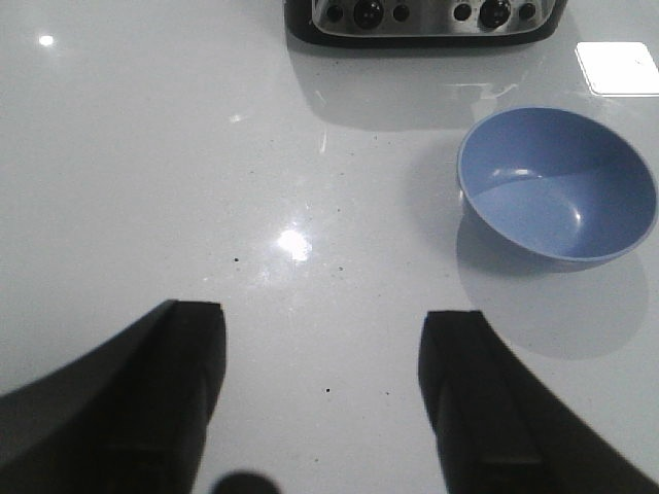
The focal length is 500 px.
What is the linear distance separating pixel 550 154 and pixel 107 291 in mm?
353

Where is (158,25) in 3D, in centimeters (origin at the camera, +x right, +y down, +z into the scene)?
(-17.8, -20.6, 52.6)

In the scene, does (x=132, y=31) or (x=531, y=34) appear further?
(x=132, y=31)

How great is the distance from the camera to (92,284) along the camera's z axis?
36.4 centimetres

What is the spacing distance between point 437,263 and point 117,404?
0.318m

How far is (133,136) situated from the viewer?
442mm

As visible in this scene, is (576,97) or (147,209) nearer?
(147,209)

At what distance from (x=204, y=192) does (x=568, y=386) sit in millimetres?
299

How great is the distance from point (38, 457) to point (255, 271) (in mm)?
309

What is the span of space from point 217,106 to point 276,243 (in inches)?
6.22

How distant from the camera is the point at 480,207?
40.2cm

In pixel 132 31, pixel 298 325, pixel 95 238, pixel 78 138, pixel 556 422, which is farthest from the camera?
pixel 132 31

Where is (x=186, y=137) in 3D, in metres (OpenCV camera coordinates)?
(-0.125, -0.076, 0.442)

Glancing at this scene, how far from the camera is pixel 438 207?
406 mm

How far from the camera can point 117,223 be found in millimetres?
393

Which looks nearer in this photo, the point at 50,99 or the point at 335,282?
the point at 335,282

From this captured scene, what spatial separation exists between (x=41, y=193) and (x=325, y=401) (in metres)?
0.279

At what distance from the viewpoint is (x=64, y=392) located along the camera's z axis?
0.248ft

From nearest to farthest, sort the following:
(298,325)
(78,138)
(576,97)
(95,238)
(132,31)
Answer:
(298,325) < (95,238) < (78,138) < (576,97) < (132,31)

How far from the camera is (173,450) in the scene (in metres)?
0.074

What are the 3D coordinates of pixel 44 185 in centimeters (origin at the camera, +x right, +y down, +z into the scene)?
(-23.1, -3.1, 41.1)

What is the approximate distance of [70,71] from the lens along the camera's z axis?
485 mm

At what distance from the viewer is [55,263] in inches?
14.69
